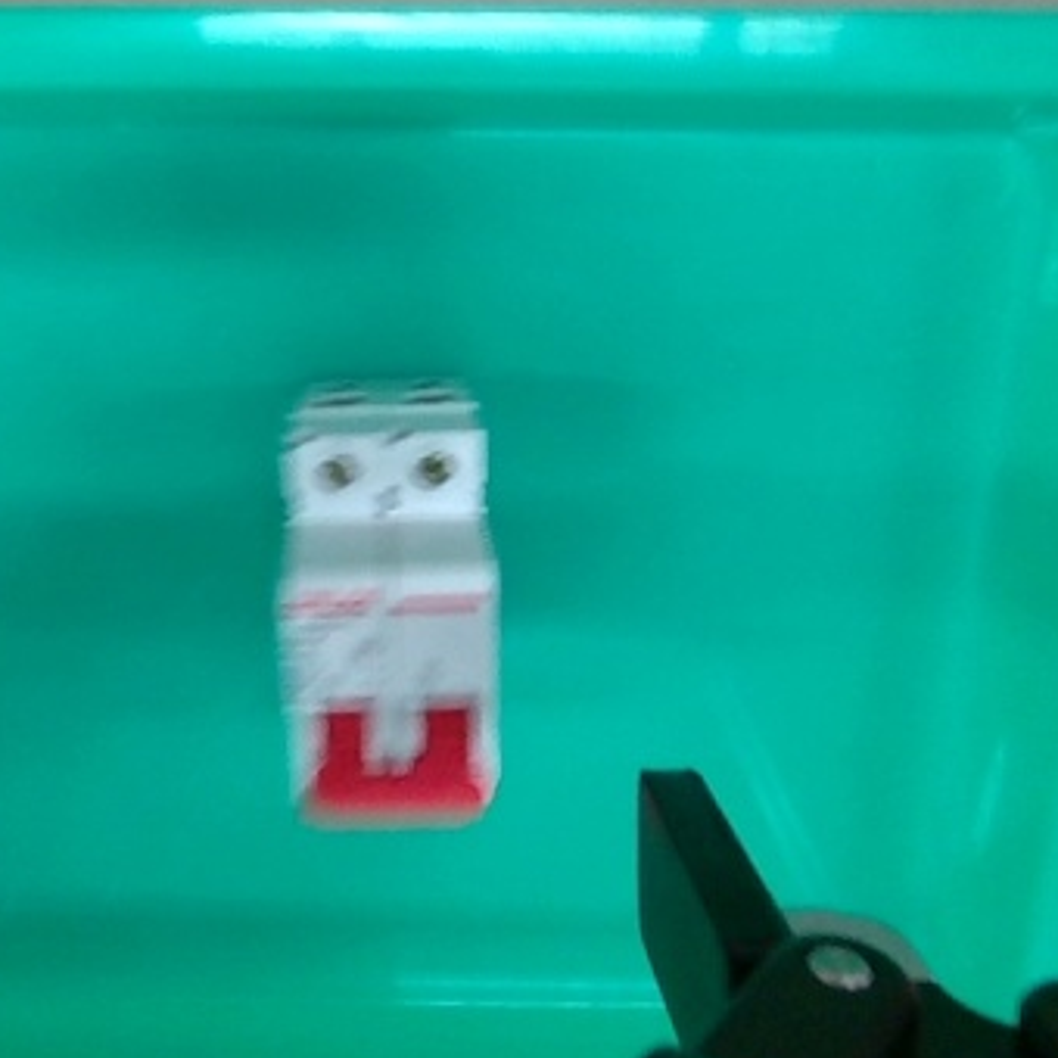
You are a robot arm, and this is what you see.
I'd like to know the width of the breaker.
About 3.8 cm.

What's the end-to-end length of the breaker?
About 8.5 cm.

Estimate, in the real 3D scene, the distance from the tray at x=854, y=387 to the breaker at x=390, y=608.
About 12.1 cm.

